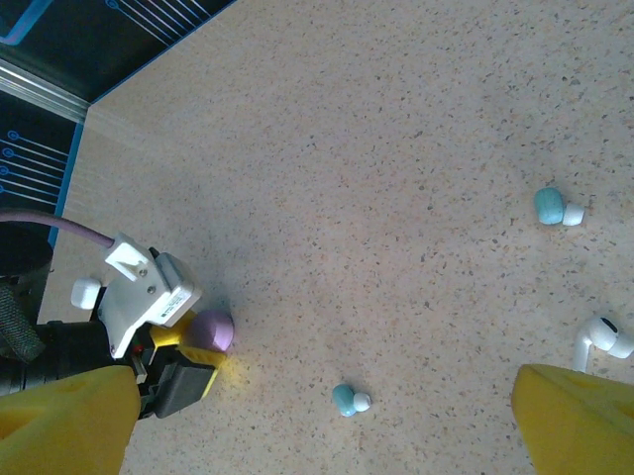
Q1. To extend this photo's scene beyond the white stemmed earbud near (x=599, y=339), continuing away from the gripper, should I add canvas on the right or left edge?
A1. right

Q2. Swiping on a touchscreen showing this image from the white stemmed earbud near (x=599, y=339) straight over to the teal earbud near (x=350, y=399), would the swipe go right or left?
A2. left

